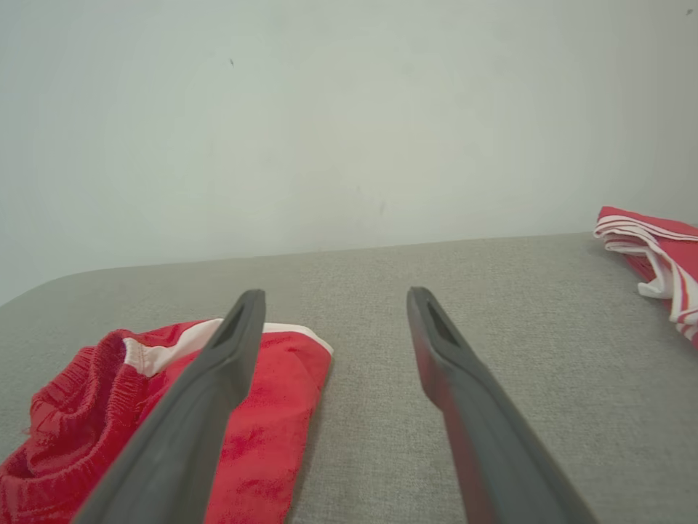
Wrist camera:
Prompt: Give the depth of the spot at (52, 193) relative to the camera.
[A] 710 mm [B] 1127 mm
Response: [A] 710 mm

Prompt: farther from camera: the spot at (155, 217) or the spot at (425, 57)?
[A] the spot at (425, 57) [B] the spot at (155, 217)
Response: [B] the spot at (155, 217)

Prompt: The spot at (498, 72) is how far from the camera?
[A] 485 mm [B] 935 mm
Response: [A] 485 mm

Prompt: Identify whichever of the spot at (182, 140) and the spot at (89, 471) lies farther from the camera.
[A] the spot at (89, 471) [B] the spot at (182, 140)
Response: [B] the spot at (182, 140)

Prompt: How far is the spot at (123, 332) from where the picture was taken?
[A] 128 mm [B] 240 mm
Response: [B] 240 mm

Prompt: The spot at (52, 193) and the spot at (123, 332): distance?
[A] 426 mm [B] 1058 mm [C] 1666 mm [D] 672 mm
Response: [D] 672 mm

